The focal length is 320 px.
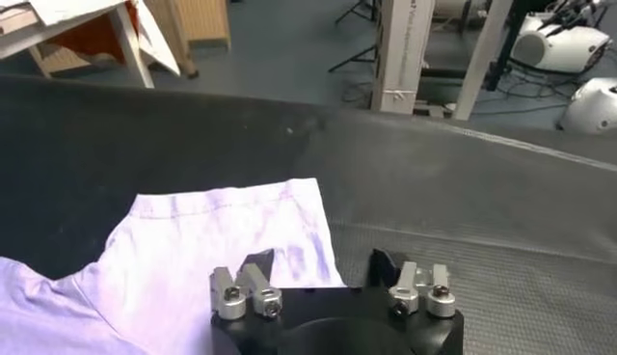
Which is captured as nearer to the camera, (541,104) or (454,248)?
(454,248)

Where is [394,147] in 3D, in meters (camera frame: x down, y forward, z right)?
(-0.035, 0.312, 0.083)

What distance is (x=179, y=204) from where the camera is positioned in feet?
0.85

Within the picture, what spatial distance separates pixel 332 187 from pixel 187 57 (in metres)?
2.06

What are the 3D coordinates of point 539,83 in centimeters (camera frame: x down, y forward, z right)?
(-63.5, 201.1, 146.5)

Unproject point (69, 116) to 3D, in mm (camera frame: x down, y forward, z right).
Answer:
(-76, 361, -277)

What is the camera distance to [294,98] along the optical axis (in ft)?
6.29

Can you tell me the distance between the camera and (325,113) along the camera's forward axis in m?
0.35

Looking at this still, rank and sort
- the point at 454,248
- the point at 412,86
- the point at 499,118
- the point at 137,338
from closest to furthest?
the point at 137,338 → the point at 454,248 → the point at 412,86 → the point at 499,118

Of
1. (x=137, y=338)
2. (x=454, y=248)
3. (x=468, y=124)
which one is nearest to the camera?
(x=137, y=338)

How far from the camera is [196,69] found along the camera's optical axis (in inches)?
83.84

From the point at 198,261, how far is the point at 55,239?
0.12m

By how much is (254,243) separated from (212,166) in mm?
101

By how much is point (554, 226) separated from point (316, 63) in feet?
7.29

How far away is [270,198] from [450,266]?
146 mm

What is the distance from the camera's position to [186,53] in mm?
1979

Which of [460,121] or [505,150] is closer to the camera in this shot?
[505,150]

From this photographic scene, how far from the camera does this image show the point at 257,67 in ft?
7.36

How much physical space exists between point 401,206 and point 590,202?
158 millimetres

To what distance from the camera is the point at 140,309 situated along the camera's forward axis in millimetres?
200

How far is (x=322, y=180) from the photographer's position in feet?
0.92

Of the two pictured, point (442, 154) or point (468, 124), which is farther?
point (468, 124)

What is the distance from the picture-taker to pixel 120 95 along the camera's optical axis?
39.0cm
